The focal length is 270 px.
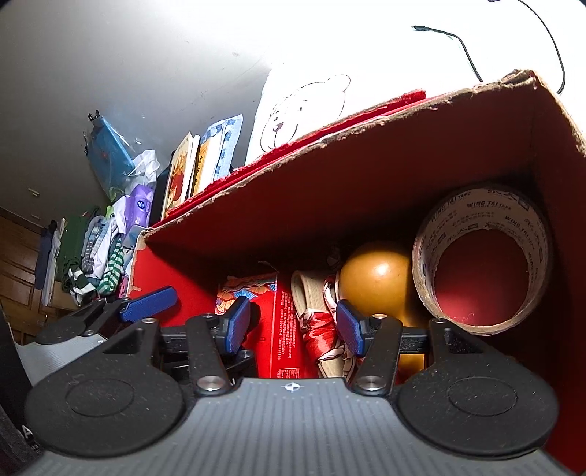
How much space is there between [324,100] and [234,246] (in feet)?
0.793

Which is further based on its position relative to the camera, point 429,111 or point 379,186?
point 379,186

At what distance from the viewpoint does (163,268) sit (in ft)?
0.757

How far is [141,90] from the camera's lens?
0.520 m

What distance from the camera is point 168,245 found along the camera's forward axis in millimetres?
229

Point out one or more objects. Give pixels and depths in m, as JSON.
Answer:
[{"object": "strap", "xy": [311, 304], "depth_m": 0.185}, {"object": "box", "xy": [366, 176], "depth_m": 0.133}]

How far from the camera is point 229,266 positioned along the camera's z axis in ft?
0.873

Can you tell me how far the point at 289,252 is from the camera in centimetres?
22.7

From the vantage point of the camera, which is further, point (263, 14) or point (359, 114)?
point (263, 14)

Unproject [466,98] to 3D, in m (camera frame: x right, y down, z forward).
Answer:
(0.066, -0.053, 0.080)

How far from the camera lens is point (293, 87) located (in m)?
0.403

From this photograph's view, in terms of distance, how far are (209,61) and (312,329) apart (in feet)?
1.811

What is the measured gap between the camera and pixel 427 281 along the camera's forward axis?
0.489 feet

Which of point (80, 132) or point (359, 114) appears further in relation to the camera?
point (80, 132)

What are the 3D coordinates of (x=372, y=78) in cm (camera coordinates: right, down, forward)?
(9.9, -20.1, 29.8)

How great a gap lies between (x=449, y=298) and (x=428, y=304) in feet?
0.196

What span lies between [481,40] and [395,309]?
333 mm

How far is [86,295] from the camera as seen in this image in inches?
22.84
